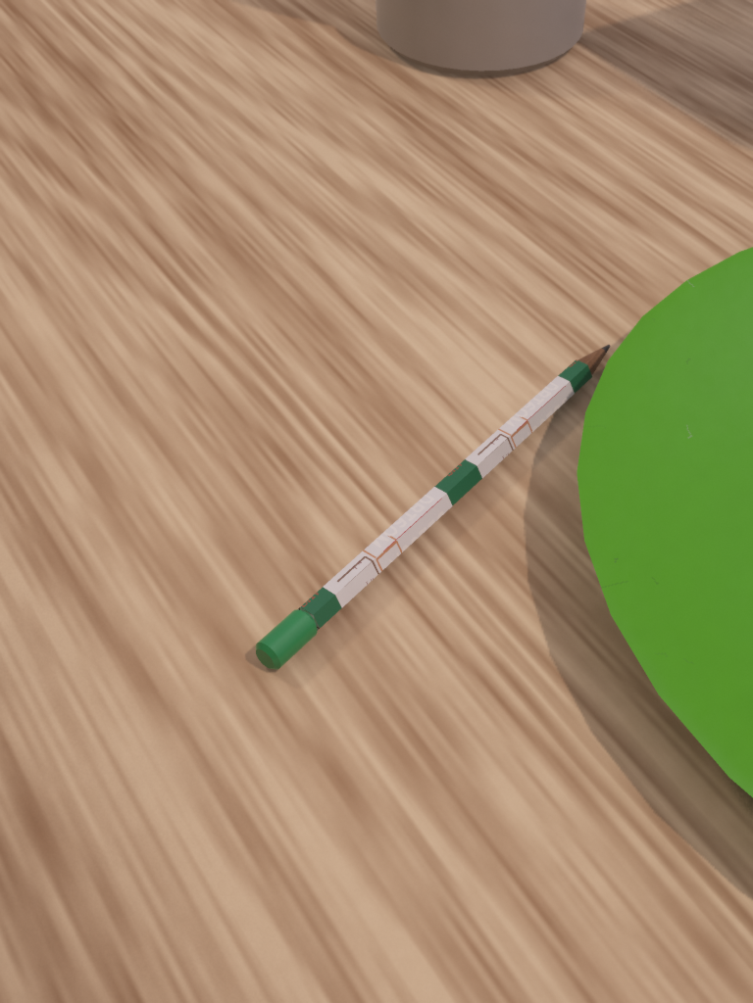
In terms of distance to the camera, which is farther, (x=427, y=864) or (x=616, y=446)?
(x=616, y=446)

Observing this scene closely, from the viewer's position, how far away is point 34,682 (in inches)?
10.78

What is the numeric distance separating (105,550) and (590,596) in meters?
0.112

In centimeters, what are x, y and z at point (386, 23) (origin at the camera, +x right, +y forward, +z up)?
(0.4, 46.7, 17.3)

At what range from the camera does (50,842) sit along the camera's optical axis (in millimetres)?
247

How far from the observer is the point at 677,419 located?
309 millimetres

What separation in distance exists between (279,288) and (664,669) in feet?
0.576

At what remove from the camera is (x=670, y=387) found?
31.6cm

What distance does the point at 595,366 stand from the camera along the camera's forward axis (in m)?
0.339

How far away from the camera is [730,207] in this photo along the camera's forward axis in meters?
0.400

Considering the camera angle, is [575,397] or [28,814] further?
[575,397]

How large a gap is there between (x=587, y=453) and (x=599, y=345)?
69mm

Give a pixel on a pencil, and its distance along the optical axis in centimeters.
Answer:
(421,516), 29.8 centimeters

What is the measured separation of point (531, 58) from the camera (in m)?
0.458

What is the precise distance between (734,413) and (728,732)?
10.1 centimetres

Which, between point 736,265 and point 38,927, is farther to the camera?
point 736,265

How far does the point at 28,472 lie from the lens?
0.320 metres

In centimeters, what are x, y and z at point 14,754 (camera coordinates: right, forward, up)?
(-7.3, 26.1, -5.1)
